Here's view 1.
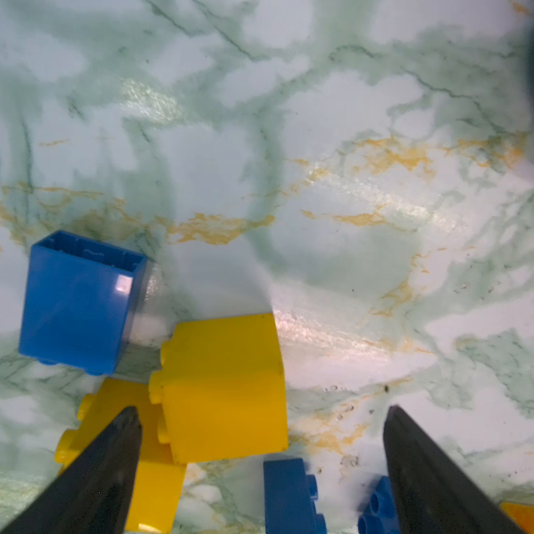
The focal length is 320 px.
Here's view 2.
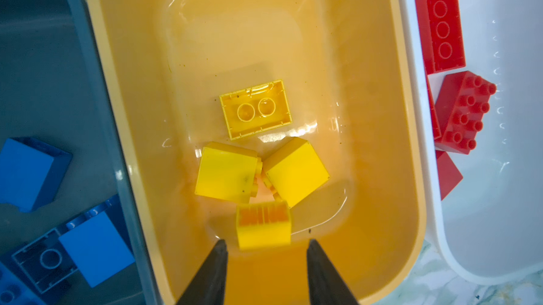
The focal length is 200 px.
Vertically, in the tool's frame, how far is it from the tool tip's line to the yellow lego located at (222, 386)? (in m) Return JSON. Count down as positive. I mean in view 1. {"down_m": -0.005}
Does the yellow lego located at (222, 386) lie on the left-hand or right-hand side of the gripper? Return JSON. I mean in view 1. {"answer": "left"}
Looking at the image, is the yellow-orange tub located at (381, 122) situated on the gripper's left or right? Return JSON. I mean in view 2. {"answer": "right"}
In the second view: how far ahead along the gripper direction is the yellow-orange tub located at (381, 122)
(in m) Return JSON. {"answer_m": 0.070}
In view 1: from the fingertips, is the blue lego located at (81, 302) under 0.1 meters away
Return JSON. {"answer": true}
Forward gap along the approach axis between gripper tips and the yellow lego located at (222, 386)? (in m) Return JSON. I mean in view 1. {"answer_m": 0.009}
